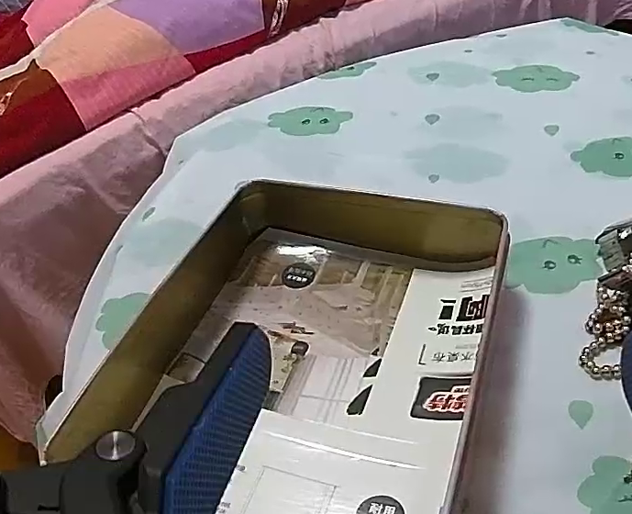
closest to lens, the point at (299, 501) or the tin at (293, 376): point at (299, 501)
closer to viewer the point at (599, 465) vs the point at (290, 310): point at (599, 465)
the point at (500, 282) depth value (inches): 9.2
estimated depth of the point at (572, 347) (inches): 9.8
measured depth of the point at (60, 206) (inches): 31.3
